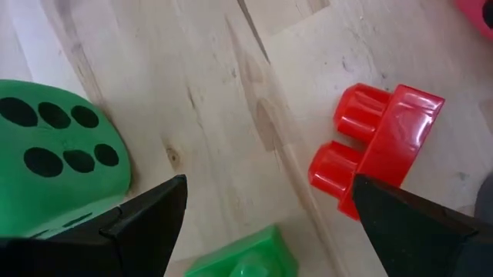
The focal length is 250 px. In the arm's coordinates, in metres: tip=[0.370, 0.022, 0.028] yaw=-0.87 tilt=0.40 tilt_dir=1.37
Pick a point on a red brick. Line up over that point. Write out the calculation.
Red brick: pixel (378, 142)
Where the gripper would land: (283, 170)
Gap right in the image ≈ 0.045 m
Gap up in the image ≈ 0.018 m
Image right, in the arm's axes = (cos(yaw), sin(yaw)) = (cos(-0.87), sin(-0.87)) = (0.645, -0.764)
Image up, in the arm's axes = (-sin(yaw), cos(yaw)) = (0.764, 0.645)
Move = gap right * image right + gap up * image up = 0.045 * (0.645, -0.764) + 0.018 * (0.764, 0.645) = (0.043, -0.023) m
Target = tip + move = (0.370, 0.022) + (0.043, -0.023) = (0.413, -0.001) m
Distance to move = sqrt(0.043^2 + (-0.023)^2) = 0.049 m
Lined up before the move (within 0.02 m)? 0.049 >= 0.02, so no
